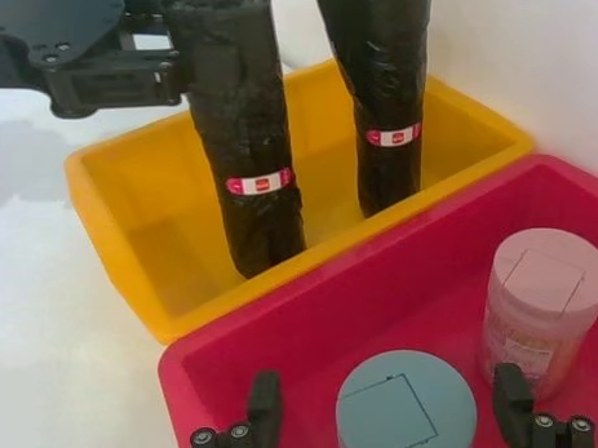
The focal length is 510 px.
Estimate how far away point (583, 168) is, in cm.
29.2
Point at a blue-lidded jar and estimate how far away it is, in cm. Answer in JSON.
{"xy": [406, 418], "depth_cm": 17.2}
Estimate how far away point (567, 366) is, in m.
0.240
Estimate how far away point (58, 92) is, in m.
0.206
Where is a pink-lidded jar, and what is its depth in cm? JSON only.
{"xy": [544, 304], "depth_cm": 20.5}
